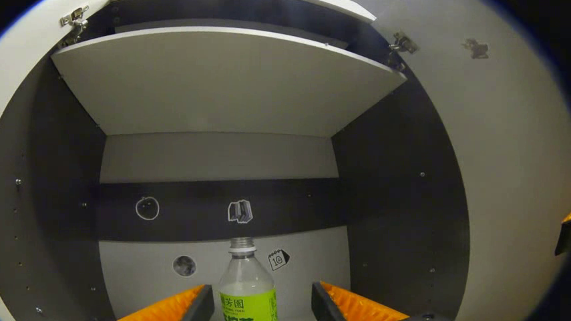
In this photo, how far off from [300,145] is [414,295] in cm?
40.5

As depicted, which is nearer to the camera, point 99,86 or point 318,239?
point 99,86

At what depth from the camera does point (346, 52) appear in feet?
0.83

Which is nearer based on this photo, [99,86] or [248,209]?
[99,86]

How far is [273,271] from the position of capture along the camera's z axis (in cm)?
32.8

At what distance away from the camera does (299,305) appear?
1.038 feet

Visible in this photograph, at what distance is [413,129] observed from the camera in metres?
0.29

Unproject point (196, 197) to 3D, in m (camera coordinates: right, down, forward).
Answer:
(-0.151, 0.069, 0.332)

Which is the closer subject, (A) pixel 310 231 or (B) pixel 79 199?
(B) pixel 79 199

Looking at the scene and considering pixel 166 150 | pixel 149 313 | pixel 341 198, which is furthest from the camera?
pixel 341 198

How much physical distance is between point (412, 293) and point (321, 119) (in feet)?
1.32

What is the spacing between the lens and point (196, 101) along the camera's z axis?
302 mm

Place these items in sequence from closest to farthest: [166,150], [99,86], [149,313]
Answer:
[149,313], [99,86], [166,150]

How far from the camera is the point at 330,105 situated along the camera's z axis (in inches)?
14.72

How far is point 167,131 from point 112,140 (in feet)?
0.39

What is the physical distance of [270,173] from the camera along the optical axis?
404 millimetres

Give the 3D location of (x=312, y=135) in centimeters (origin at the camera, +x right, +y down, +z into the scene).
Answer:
(6.3, -6.7, 48.6)

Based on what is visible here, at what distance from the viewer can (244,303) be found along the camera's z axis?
0.541ft

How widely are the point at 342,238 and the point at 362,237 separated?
4.5 centimetres

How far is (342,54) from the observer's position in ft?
0.81

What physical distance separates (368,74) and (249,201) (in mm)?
314

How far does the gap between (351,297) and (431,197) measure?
0.741 feet

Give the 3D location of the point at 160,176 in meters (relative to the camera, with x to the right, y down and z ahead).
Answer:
(-0.216, 0.027, 0.325)
